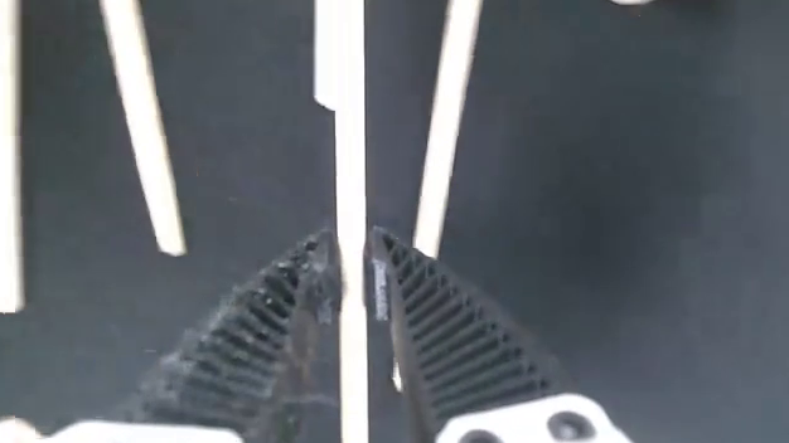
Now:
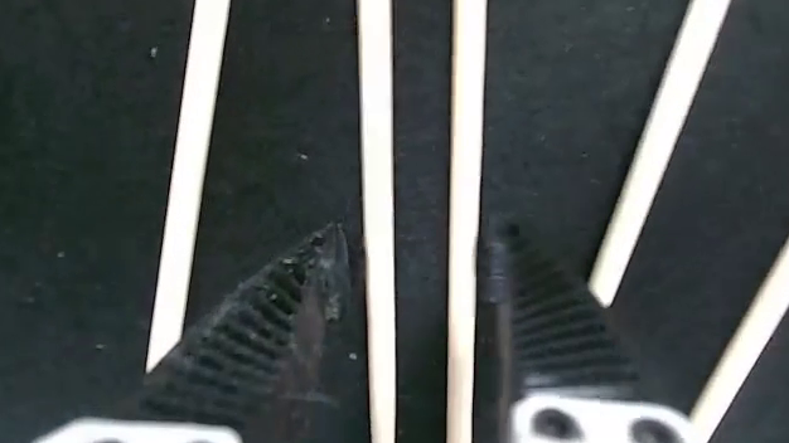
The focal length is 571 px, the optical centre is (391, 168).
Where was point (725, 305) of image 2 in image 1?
[430, 38]
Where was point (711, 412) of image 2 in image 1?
[449, 121]
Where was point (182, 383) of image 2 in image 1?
on the gripper
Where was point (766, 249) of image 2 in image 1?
out of view
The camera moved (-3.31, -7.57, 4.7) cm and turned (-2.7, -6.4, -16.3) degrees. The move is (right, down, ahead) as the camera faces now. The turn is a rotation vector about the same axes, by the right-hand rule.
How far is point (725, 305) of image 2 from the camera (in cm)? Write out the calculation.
In image 1: (430, 38)
Lens distortion: small
Without the rotation = (430, 38) rotated by (2.7, 6.4, 16.3) degrees = (535, 33)
Shift in y = 33 - 305 = -272 px
Pixels from centre = 33 - 168 = -135 px
Depth = (focal length * move down - pixels from centre * move ahead) / shift = (571 * (-7.57) - (-135) * 4.7) / (-272) = (-4322.47 - (-634.5)) / (-272) = -3687.97 / (-272) = 13.6 cm
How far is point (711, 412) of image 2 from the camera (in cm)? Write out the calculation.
In image 1: (449, 121)
Lens distortion: small
Without the rotation = (449, 121) rotated by (2.7, 6.4, 16.3) degrees = (529, 121)
Shift in y = 121 - 412 = -291 px
Pixels from centre = 121 - 168 = -47 px
Depth = (focal length * move down - pixels from centre * move ahead) / shift = (571 * (-7.57) - (-47) * 4.7) / (-291) = (-4322.47 - (-220.9)) / (-291) = -4101.57 / (-291) = 14.1 cm
